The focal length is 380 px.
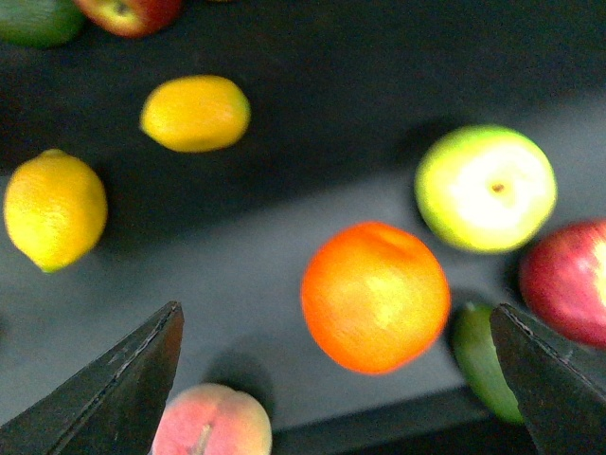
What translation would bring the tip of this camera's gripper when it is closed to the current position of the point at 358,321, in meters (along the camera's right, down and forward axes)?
(0.022, 0.026, 0.104)

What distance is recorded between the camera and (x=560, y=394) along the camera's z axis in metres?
0.076

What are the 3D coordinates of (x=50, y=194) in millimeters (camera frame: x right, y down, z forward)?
(-188, -28, 278)

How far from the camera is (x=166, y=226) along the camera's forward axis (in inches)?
12.51

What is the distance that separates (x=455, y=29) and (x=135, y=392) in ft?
1.107

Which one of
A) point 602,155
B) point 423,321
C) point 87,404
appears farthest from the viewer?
point 602,155

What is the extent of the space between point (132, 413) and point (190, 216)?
0.826 feet

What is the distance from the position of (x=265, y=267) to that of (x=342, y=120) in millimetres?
135

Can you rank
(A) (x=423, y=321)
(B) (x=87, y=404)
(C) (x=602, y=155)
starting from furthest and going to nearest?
(C) (x=602, y=155)
(A) (x=423, y=321)
(B) (x=87, y=404)

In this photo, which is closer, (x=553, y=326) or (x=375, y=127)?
(x=553, y=326)

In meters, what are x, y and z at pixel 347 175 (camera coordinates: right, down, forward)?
(0.035, -0.045, 0.303)

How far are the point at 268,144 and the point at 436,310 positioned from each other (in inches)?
7.28

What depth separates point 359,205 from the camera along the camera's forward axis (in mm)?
299

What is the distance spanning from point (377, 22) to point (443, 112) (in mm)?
94

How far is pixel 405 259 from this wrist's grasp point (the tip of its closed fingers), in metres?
0.125

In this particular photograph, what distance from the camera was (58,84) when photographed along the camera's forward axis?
1.105 ft

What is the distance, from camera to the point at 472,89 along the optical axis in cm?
29.7

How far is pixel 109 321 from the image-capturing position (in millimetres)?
318

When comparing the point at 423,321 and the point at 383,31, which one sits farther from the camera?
the point at 383,31

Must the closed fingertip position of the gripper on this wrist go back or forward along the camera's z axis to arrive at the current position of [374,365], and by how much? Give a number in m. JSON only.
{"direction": "forward", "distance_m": 0.111}

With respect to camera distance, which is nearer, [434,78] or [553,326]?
[553,326]

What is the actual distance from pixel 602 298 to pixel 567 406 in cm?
18.6

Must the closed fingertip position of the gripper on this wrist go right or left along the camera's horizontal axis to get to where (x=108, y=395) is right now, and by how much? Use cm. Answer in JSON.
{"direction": "left", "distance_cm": 4.3}

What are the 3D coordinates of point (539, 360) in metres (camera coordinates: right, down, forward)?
(0.051, 0.028, 0.081)

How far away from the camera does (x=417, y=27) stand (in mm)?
305

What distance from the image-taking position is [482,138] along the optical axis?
240 mm

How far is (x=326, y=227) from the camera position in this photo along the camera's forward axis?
0.987 feet
